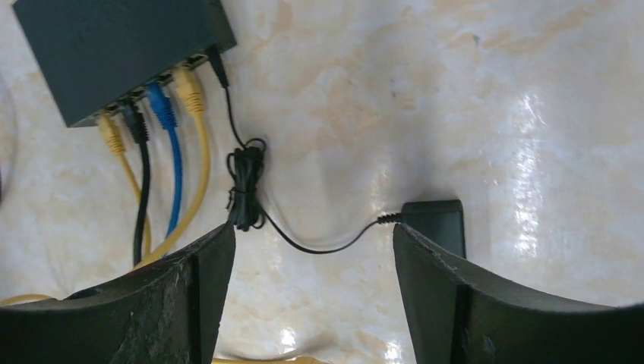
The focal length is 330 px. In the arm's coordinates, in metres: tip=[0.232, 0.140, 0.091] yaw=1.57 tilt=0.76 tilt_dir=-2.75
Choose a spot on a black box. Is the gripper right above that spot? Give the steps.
Black box: pixel (110, 45)
Going straight down, the gripper lands at: (355, 195)
Offset right in the image ≈ -0.171 m
Offset up in the image ≈ 0.102 m
Image right, in the arm's axes = (cos(yaw), sin(yaw)) = (cos(1.57), sin(1.57)) = (0.001, 1.000)
Image up, in the arm's axes = (-sin(yaw), cos(yaw)) = (-1.000, 0.001)
Move = offset right × image right + offset up × image up = -0.171 × (0.001, 1.000) + 0.102 × (-1.000, 0.001) = (-0.102, -0.171) m
Target = tip + move = (0.232, 0.140) + (-0.102, -0.171) = (0.130, -0.031) m
Length of the move = √((-0.102)² + (-0.171)²) = 0.199 m
Lined up (within 0.02 m)? 0.199 ≥ 0.02, so no
